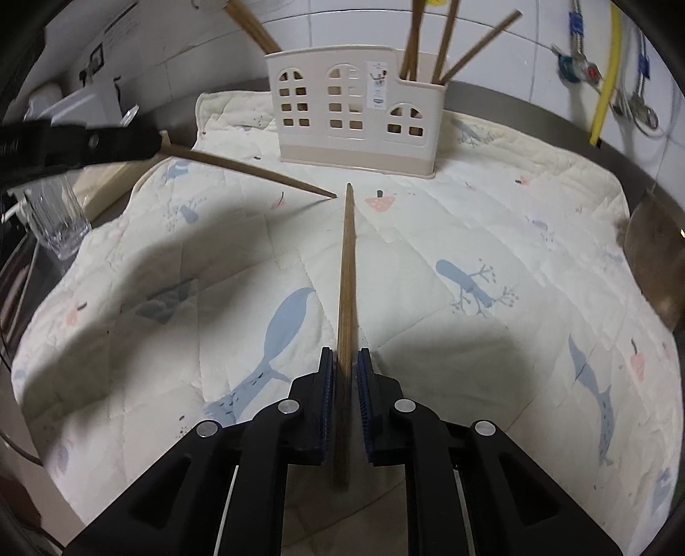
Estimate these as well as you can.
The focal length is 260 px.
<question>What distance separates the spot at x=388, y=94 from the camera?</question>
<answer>roughly 198 mm</answer>
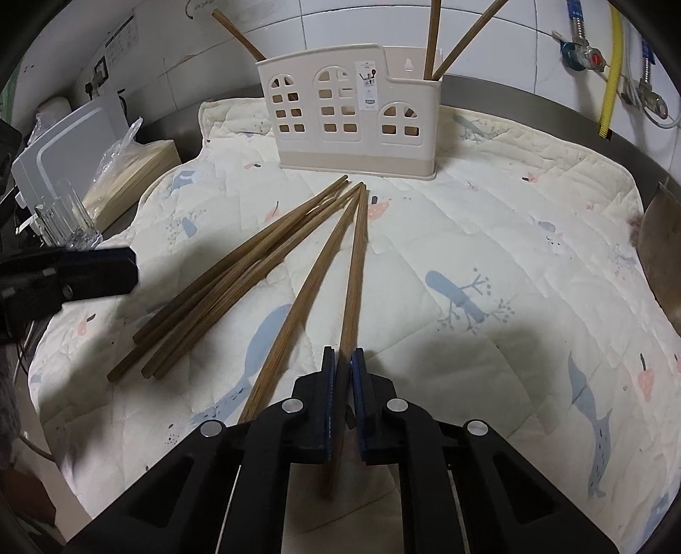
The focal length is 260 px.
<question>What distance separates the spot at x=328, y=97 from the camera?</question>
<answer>roughly 207 mm</answer>
